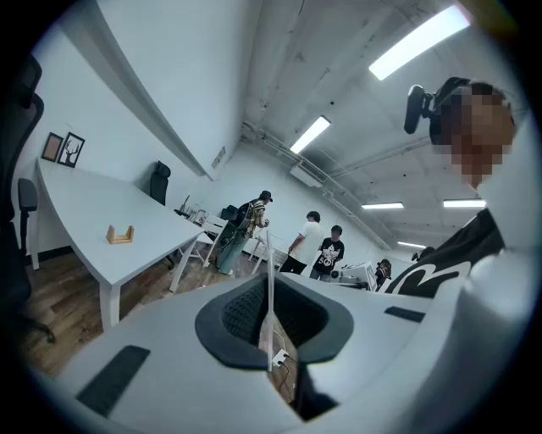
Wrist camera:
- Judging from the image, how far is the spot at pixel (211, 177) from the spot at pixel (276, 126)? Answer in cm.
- 190.8cm.
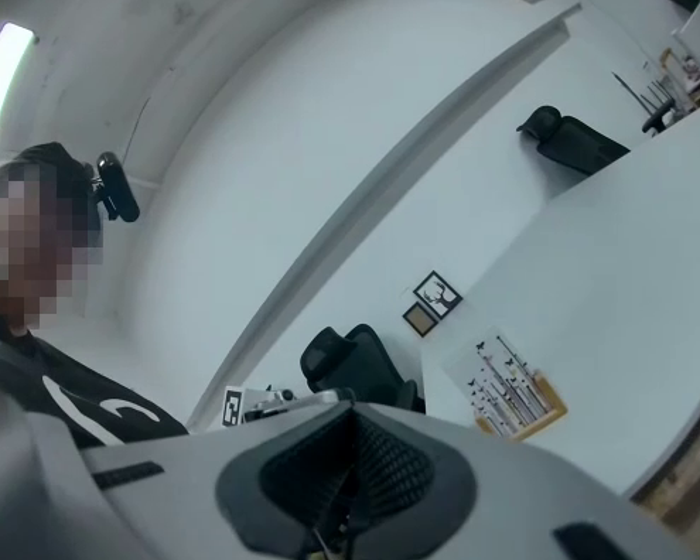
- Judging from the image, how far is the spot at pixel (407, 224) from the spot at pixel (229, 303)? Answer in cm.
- 112.5cm.
